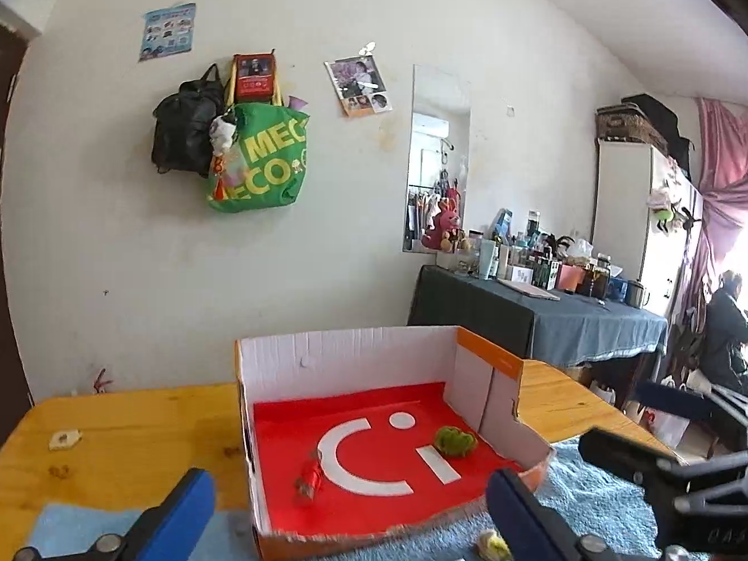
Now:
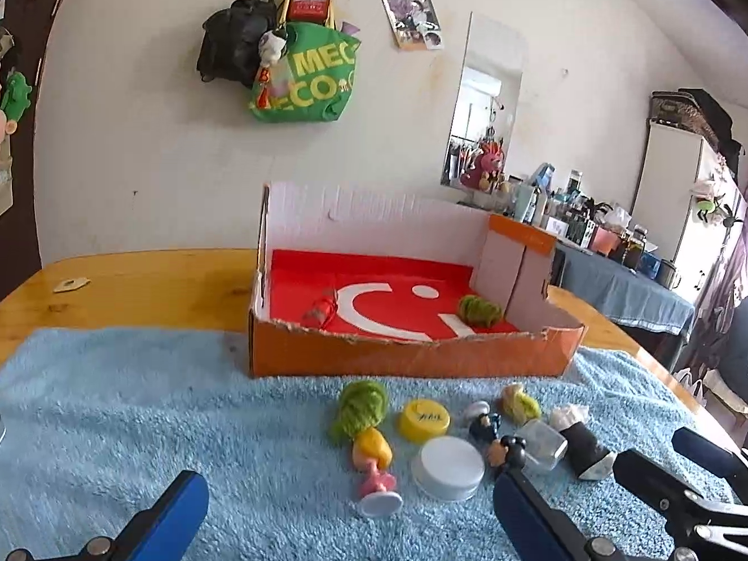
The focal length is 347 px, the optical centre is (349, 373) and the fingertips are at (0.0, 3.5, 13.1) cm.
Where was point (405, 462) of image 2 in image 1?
out of view
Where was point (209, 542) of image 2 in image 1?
out of view
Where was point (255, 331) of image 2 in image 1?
[260, 541]
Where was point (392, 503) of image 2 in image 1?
out of view
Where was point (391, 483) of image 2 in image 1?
out of view
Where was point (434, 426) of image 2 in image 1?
out of view
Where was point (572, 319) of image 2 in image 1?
[542, 442]
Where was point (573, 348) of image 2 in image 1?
[543, 474]
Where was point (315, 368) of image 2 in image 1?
[315, 553]
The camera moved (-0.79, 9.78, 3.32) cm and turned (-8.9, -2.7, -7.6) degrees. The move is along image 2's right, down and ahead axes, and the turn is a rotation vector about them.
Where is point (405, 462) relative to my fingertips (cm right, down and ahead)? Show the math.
Same point in image 1: out of view, so can't triangulate
Depth ≈ 18.5 cm
Right of the camera ≈ 3.0 cm
Down from the camera ≈ 4.9 cm
Offset = (right, down, depth) - fingertips = (3.0, 4.9, 18.5) - (0.0, 3.5, 13.1) = (3.0, 1.4, 5.4) cm
Would the fingertips close on that exact spot? no
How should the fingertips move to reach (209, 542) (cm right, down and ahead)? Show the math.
Same point in image 1: out of view, so can't triangulate
Depth ≈ 12.8 cm
Right of the camera ≈ -6.1 cm
Down from the camera ≈ 7.3 cm
Offset = (right, down, depth) - fingertips = (-6.1, 7.3, 12.8) - (0.0, 3.5, 13.1) = (-6.1, 3.8, -0.3) cm
Would the fingertips close on that exact spot? no
